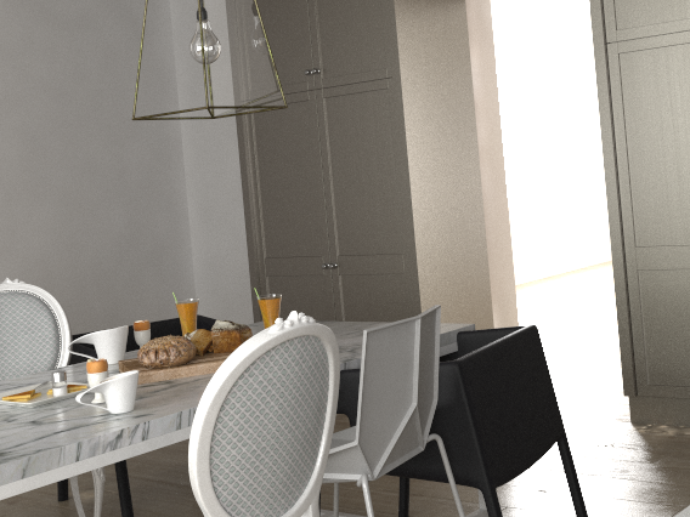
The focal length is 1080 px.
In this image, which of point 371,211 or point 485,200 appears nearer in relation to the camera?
point 371,211

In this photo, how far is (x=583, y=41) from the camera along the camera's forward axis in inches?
412

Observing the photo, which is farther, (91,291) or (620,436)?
(91,291)

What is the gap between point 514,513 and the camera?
3.30 metres

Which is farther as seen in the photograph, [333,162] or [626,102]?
[333,162]

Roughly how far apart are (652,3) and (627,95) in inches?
14.2

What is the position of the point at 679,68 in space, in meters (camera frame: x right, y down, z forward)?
(1.25, -0.71, 3.93)

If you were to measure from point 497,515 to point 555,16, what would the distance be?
321 inches

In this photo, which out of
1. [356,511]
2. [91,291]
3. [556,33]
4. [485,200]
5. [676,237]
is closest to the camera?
[356,511]

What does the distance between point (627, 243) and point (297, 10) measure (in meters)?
1.99

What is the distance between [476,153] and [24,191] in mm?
2353

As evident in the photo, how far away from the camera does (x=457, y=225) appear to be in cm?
503

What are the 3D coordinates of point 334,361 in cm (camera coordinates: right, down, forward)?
(-2, 19, 203)

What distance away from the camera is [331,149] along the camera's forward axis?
16.6 ft

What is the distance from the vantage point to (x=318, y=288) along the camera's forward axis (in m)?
5.21

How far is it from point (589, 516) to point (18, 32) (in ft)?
12.9

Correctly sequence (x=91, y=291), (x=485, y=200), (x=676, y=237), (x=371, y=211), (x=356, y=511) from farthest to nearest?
(x=91, y=291), (x=485, y=200), (x=371, y=211), (x=676, y=237), (x=356, y=511)

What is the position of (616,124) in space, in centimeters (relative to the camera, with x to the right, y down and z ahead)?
(105, -52, 411)

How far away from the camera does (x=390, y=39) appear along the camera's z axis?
4728mm

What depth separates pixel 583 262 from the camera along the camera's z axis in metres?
10.3

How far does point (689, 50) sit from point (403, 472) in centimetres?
209

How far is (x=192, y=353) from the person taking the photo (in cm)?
282

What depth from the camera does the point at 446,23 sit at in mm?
5002
